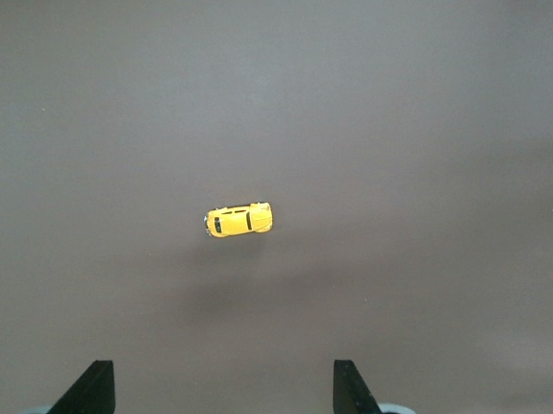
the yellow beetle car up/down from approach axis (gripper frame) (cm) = 3 up
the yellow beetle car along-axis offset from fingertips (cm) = 43
